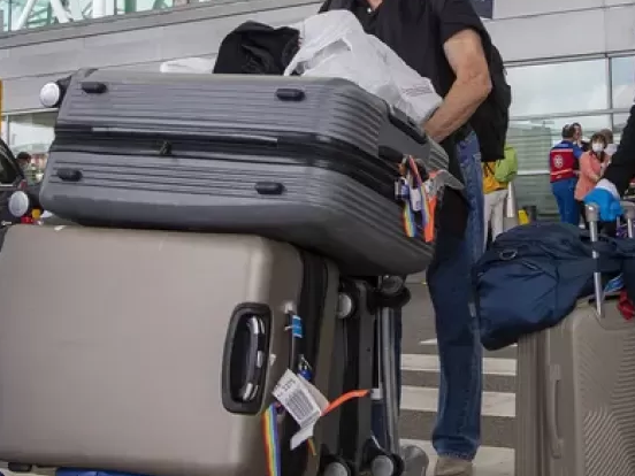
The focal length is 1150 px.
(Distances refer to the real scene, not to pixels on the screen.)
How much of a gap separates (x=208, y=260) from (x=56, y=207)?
42 centimetres

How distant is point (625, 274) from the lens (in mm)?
3326

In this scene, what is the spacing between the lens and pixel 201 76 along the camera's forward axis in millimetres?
2547

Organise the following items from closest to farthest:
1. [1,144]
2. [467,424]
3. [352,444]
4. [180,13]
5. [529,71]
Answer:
[352,444], [467,424], [1,144], [529,71], [180,13]

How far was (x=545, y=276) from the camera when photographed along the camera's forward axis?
325 cm

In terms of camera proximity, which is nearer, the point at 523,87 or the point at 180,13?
the point at 523,87

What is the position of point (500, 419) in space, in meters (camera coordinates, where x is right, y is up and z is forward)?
(0.83, -0.82, 5.21)

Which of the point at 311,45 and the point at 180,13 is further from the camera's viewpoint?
the point at 180,13

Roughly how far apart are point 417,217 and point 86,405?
34.8 inches

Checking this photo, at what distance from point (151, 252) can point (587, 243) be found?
4.73 ft

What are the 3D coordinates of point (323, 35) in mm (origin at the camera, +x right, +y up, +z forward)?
(16, 536, 3034)

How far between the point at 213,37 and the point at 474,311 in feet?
60.3

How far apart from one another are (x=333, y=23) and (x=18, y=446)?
4.39ft

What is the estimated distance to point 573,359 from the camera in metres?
3.21

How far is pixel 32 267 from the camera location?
2.51m

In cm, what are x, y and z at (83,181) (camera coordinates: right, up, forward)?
(-51, 13, 257)

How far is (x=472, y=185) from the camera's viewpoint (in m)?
3.92

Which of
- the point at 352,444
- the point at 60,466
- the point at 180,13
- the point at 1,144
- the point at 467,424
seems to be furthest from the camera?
the point at 180,13

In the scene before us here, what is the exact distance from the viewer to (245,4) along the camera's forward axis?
21.2 m

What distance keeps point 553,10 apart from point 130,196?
1596cm

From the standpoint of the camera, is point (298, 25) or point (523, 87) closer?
point (298, 25)

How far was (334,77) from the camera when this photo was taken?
259 cm

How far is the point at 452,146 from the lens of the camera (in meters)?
3.77
